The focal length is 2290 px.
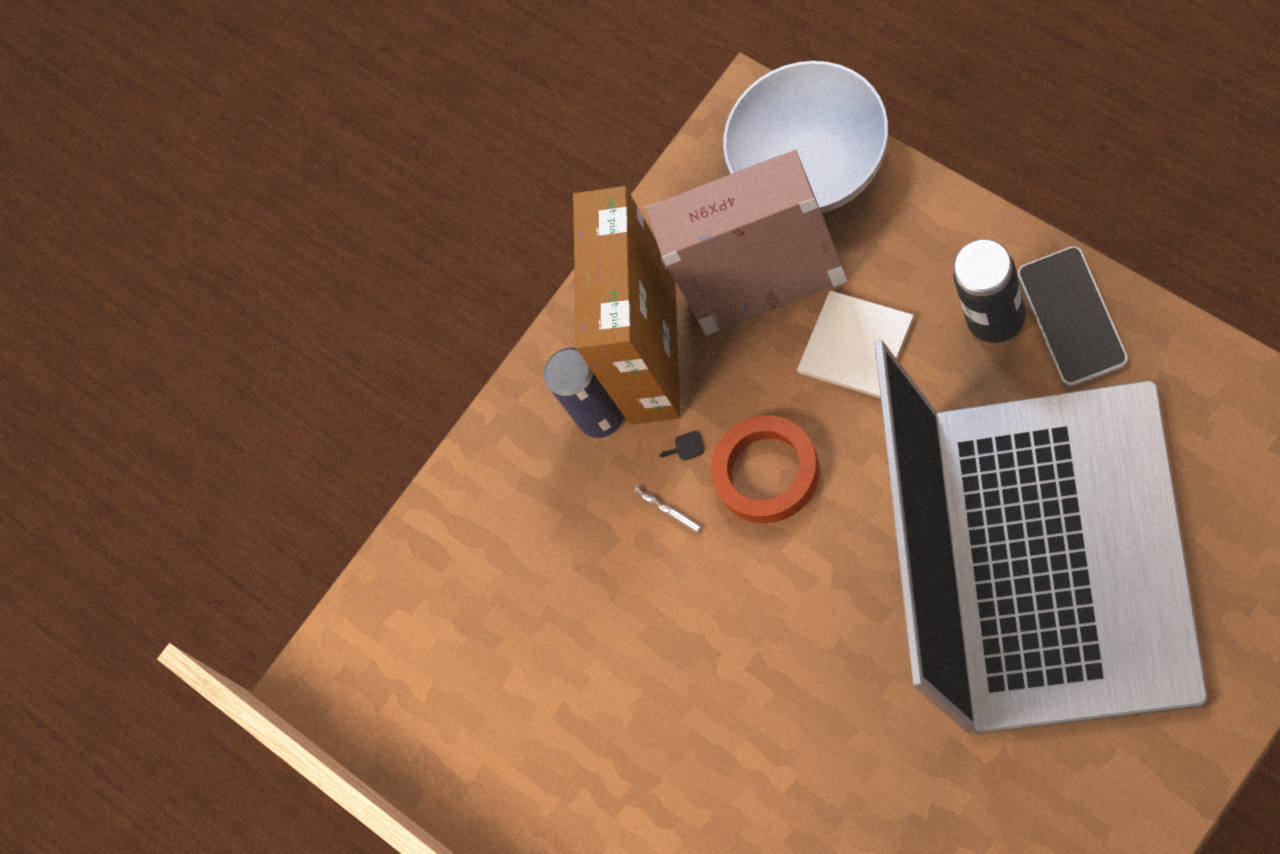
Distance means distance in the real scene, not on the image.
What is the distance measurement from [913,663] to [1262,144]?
1450 millimetres

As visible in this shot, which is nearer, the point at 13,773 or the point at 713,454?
the point at 713,454

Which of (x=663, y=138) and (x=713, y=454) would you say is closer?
(x=713, y=454)

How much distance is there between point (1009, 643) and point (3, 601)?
5.872 feet

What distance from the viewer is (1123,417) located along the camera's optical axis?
2.295 meters

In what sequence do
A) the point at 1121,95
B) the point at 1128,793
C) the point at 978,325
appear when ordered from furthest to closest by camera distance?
the point at 1121,95 > the point at 978,325 > the point at 1128,793

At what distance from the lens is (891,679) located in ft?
7.455

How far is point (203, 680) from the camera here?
7.400ft

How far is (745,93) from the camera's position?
97.29 inches

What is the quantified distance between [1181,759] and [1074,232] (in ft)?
3.981

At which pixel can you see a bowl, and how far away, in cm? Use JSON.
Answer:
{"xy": [813, 125], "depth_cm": 250.5}

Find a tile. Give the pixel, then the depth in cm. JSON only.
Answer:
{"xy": [852, 342], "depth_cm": 239.9}

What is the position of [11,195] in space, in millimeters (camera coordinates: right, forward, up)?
(-1019, 3709, 375)

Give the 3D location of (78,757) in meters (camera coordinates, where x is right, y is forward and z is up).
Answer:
(-0.817, 3.326, -0.481)

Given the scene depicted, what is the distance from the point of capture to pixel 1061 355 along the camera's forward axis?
2.338 metres

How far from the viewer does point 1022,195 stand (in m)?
3.270

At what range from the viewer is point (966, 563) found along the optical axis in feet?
7.488

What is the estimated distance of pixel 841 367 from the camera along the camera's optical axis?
2392 mm

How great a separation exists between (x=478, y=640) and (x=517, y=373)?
0.301 metres
